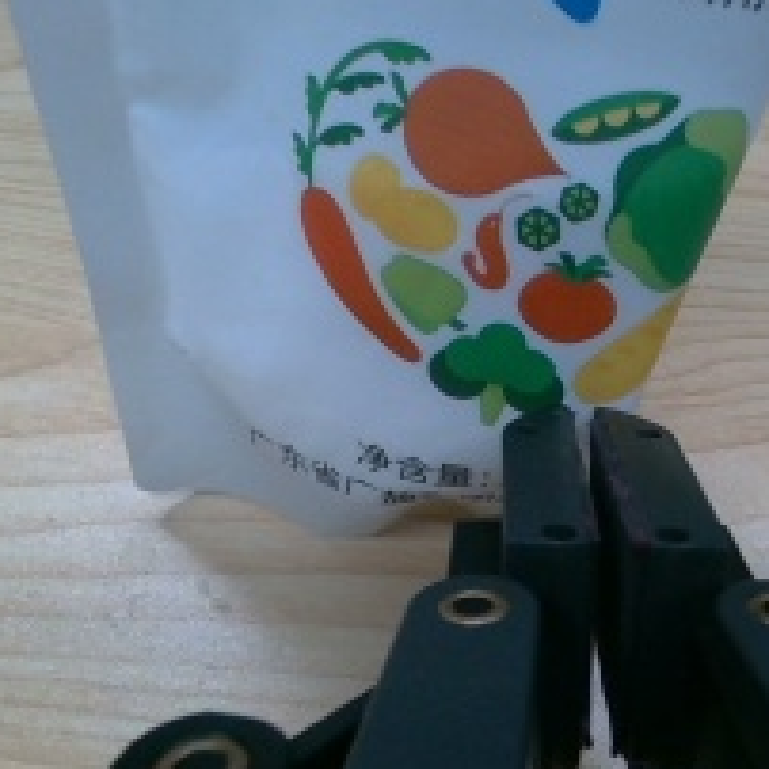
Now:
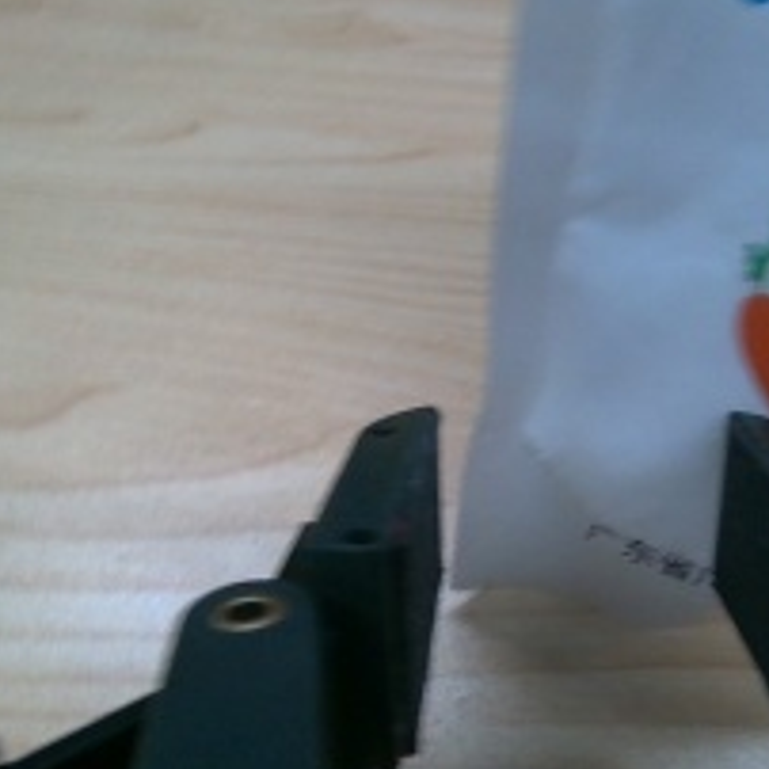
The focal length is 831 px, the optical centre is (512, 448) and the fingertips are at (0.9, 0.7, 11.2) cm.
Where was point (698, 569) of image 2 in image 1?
[343, 477]
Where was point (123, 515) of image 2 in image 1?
out of view
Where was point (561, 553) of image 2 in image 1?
[234, 459]
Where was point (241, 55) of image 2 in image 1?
out of view
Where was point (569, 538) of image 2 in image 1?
[236, 443]
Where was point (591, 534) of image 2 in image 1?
[254, 439]
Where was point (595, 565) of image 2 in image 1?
[265, 471]
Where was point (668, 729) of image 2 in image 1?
[334, 630]
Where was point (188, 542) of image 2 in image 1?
out of view
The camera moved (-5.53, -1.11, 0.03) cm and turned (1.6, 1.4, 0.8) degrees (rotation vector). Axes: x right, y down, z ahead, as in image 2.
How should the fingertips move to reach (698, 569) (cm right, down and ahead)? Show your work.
Match in image 1: (343, 477)
Lens distortion: small
Without the rotation = (343, 477) rotated by (-1.6, -1.4, -0.8) degrees = (322, 503)
Shift in x = 322 - 698 = -376 px
Pixels from centre = 322 - 512 = -190 px
Depth = (focal length · move right - pixels from centre · move ahead) / shift = (831 · (-5.53) - (-190) · 0.03) / (-376) = (-4595.43 - (-5.7)) / (-376) = -4589.73 / (-376) = 12.2 cm
Right of the camera = (x - centre x) · depth / focal length = (698 - 512) · 12.2 / 831 = 2.7 cm
Down from the camera = (y - centre y) · depth / focal length = (569 - 448) · 12.2 / 831 = 1.8 cm
From the fingertips = (right, down, depth) - fingertips = (2.7, 1.8, 12.2) - (0.9, 0.7, 11.2) = (1.8, 1.1, 1.0) cm
Is that point where the fingertips would close? maybe
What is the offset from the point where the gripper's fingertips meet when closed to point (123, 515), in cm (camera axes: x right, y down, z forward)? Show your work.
Match in image 1: out of view, so can't triangulate
Depth by eye ≈ 14.7 cm
Right of the camera = (x - centre x) · depth / focal length = (123 - 512) · 14.7 / 831 = -6.9 cm
Down from the camera = (y - centre y) · depth / focal length = (515 - 448) · 14.7 / 831 = 1.2 cm
From the fingertips = (right, down, depth) - fingertips = (-6.9, 1.2, 14.7) - (0.9, 0.7, 11.2) = (-7.8, 0.5, 3.5) cm
Is that point where the fingertips would close? no
